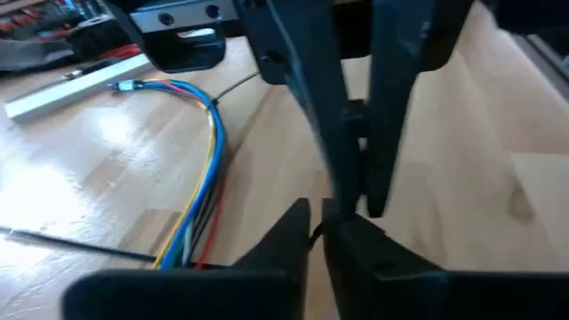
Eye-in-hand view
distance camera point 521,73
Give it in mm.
244 millimeters
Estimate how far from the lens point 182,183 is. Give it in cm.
19.9 centimeters
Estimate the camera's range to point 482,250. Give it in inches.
5.2 inches
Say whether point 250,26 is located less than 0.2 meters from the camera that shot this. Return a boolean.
True
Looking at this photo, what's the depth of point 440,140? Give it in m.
0.195 meters
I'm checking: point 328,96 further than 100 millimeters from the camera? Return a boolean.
False
